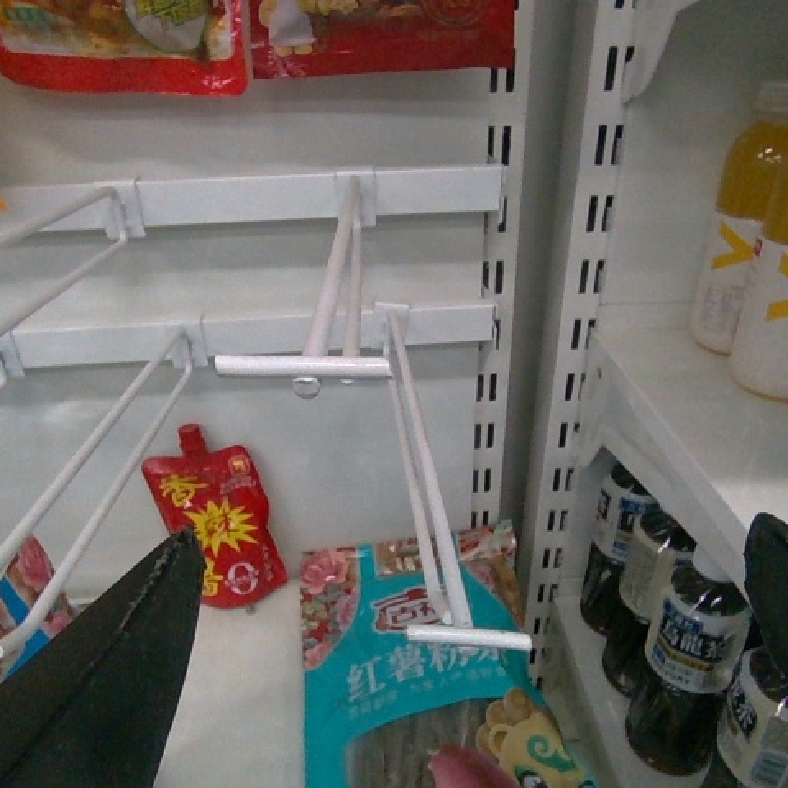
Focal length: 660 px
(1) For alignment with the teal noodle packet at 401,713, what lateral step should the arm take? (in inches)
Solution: 0.6 inches left
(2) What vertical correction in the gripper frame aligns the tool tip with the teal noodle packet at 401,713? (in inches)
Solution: 13.5 inches down
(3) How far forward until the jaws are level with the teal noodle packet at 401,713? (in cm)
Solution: 21.4 centimetres
